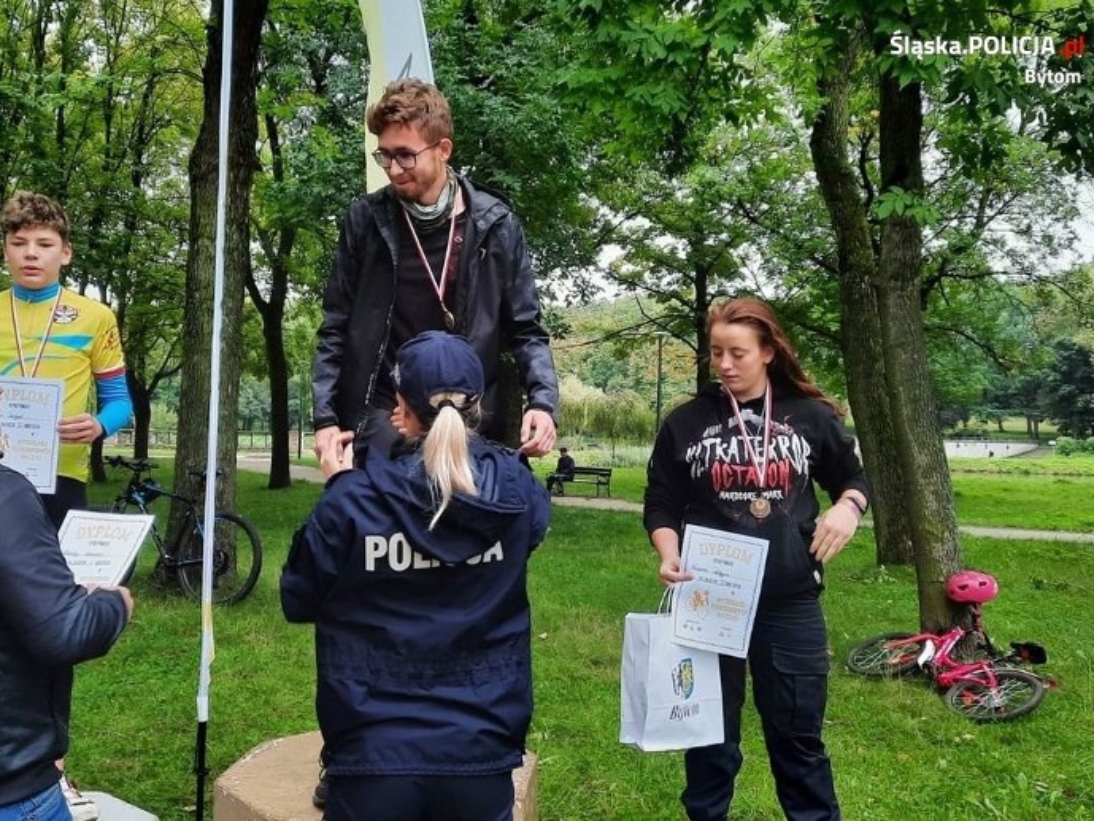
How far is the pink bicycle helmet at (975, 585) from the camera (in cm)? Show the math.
Edges: (945, 587), (998, 587)
Real size ≈ 32.6 cm
Size in pixels = 998 - 945 = 53 px
Focal length ≈ 950 px
Depth = focal length × real size / size in pixels = 950 × 32.6 / 53 = 584.3 cm
